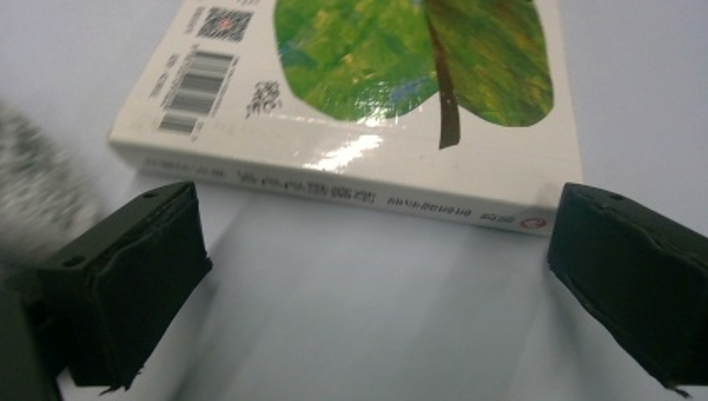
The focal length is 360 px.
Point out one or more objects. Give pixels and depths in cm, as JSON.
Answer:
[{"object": "book", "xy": [359, 109], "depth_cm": 10.7}]

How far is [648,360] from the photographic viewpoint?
0.064m

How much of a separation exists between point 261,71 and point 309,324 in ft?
0.251

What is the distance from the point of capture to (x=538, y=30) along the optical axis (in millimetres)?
112

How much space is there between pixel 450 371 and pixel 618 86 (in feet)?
0.387

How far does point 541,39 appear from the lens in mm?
110

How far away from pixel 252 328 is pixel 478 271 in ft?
0.208

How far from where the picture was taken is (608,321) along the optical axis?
72 mm

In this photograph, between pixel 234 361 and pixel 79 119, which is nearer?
pixel 234 361

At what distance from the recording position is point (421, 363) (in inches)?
3.61

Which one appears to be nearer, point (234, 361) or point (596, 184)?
point (234, 361)

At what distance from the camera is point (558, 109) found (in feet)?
0.351

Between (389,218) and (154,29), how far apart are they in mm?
116

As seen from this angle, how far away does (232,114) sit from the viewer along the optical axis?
0.105 metres

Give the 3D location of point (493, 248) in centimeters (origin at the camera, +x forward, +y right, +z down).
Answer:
(10.5, 4.0, 1.4)

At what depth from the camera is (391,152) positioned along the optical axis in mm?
101

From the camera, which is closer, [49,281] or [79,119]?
[49,281]

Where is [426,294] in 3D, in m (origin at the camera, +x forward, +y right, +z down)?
(0.099, 0.020, 0.026)
